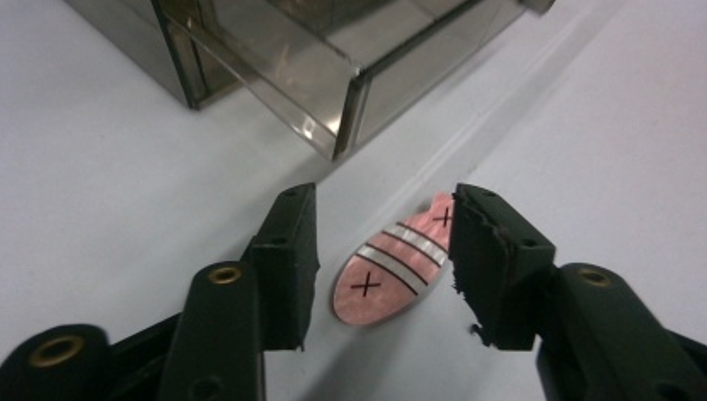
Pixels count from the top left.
Question: In three-dimensional space, how far apart are pixel (564,212) and pixel (327,104)? Roughly is fine.
Answer: About 4 inches apart.

Question: What's the distance from my viewpoint to pixel (348,60)? Roughly is fine.
Answer: Its depth is about 3 inches.

Question: Estimate depth: pixel (326,372). Roughly is fine.
Answer: Looks like 4 inches.

Question: Okay, how far behind pixel (327,104) does pixel (564,212) sit? Roughly is fine.
Answer: About 2 inches.

Question: What is the distance between pixel (348,60) and pixel (120,287), measured point to point? Roughly is fine.
Answer: Looks like 4 inches.

